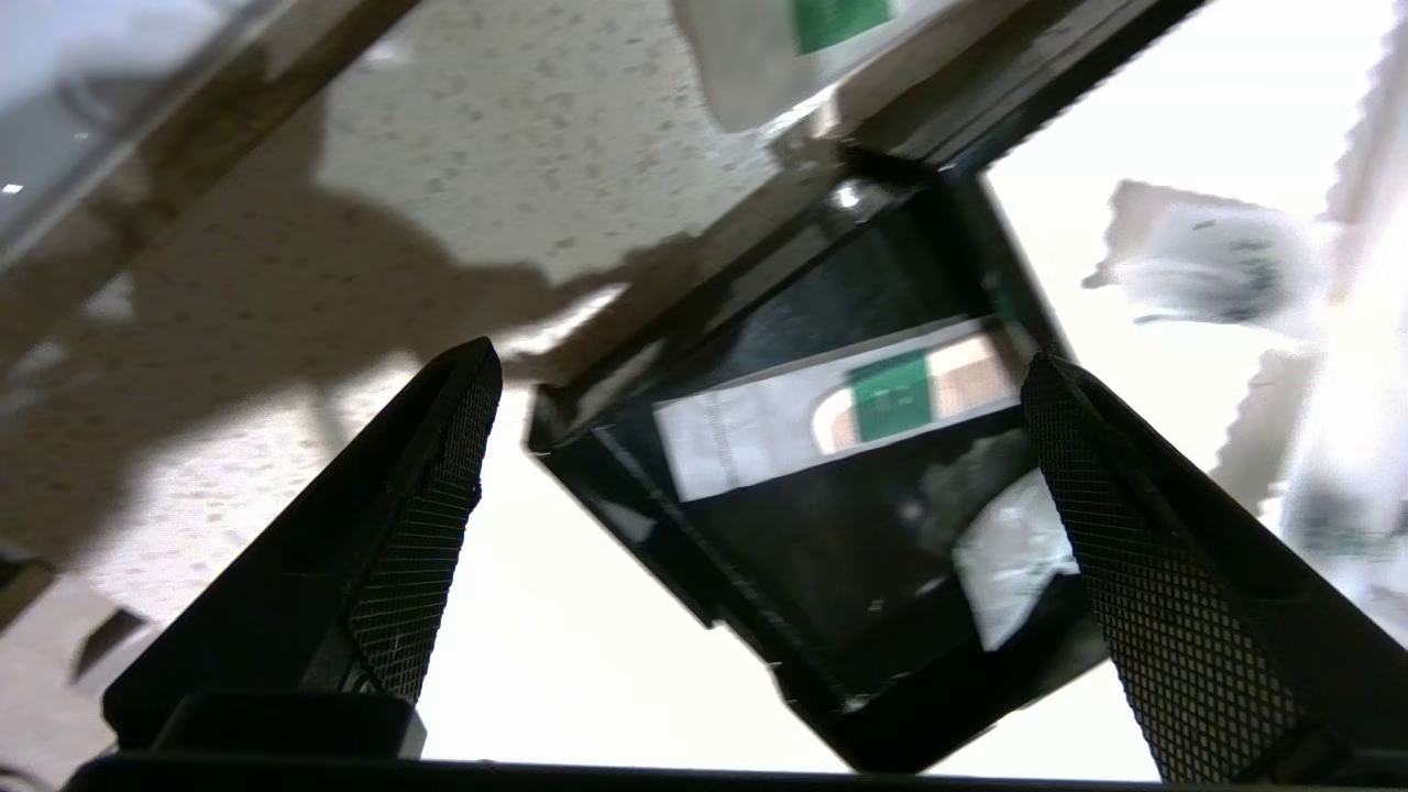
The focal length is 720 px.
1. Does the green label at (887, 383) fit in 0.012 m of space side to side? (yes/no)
no
